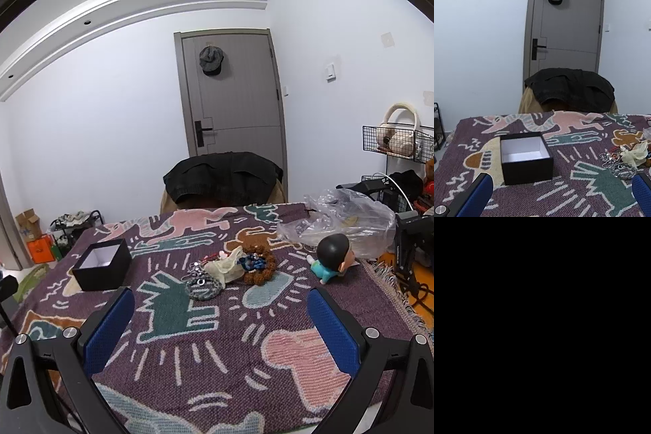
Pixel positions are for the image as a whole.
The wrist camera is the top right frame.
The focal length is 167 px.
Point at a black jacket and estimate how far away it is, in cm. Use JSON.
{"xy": [571, 92], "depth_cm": 85.6}
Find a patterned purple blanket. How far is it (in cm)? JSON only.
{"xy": [574, 208], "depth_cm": 27.9}
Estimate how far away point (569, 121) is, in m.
0.62
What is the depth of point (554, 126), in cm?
58.8
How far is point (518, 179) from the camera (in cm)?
31.5
